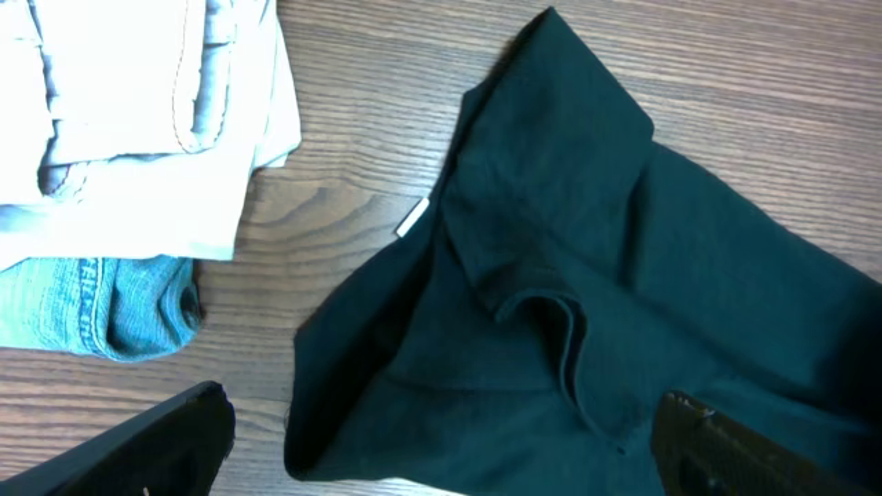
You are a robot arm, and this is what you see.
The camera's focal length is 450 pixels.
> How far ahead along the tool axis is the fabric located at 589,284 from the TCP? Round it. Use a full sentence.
The forward distance from the fingertips along the tool axis to the fabric located at 589,284 is 16 cm.
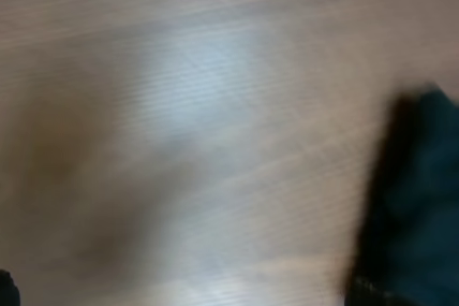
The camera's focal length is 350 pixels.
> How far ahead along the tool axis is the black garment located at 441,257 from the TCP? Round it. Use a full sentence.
The forward distance from the fingertips along the tool axis to the black garment located at 441,257 is 17 cm.
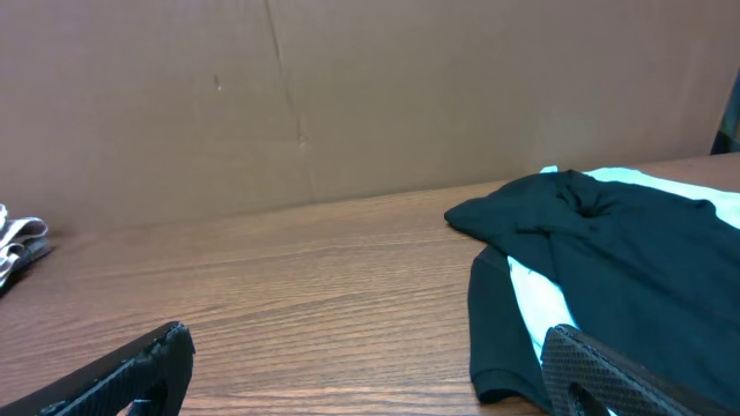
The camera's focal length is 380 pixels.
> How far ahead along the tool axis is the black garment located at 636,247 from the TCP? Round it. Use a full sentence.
The forward distance from the fingertips along the tool axis to the black garment located at 636,247 is 24 cm.
